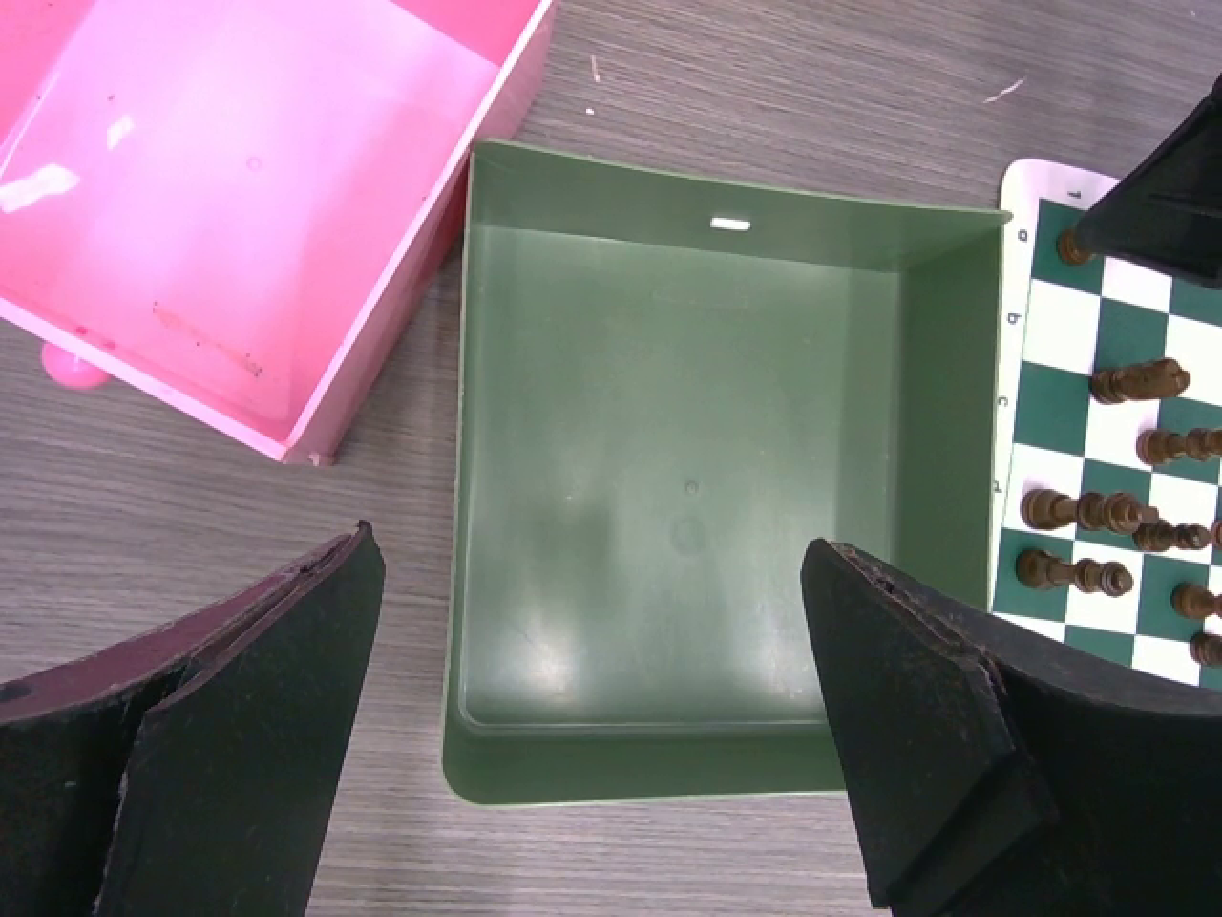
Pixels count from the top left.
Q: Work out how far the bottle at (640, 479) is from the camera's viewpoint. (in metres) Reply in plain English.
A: I can't see the bottle here.
Q: Planning a pinch grasp on the green tray at (678, 478): how wide is it? (in metres) Reply in plain English.
A: Maybe 0.188 m.
